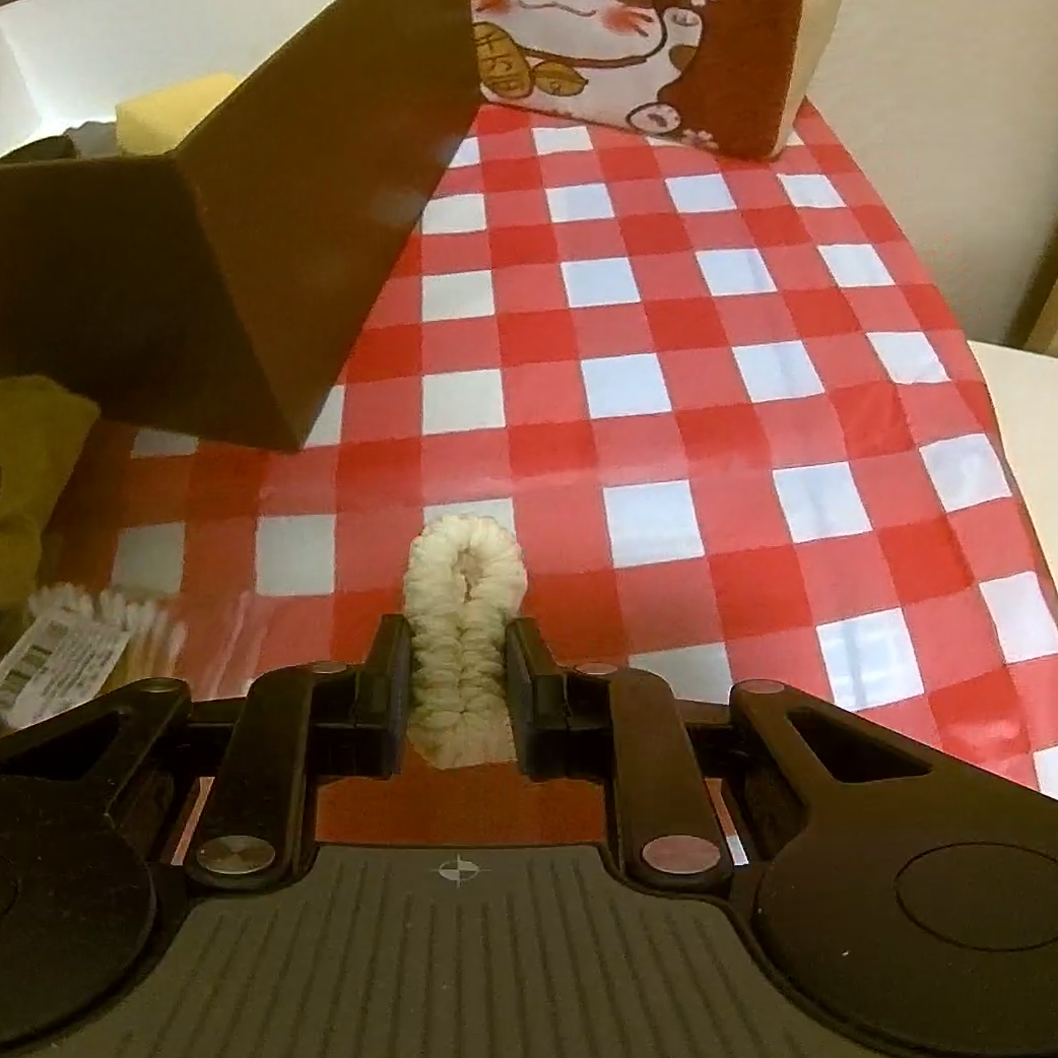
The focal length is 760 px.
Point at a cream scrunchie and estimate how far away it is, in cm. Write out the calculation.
Position in the image: (467, 578)
Endpoints: (465, 516), (465, 765)
Span in the image = 765 − 516 = 249 px
Physical span ≈ 4.8 cm
Depth = focal length × physical span / span in the image = 760 × 4.8 / 249 = 14.7 cm
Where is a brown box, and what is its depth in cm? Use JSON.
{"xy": [202, 284], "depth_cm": 19.7}
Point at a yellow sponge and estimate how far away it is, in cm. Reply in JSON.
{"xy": [156, 120], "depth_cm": 32.5}
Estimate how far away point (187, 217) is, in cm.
17.7
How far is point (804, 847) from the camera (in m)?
0.055
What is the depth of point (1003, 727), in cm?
16.3
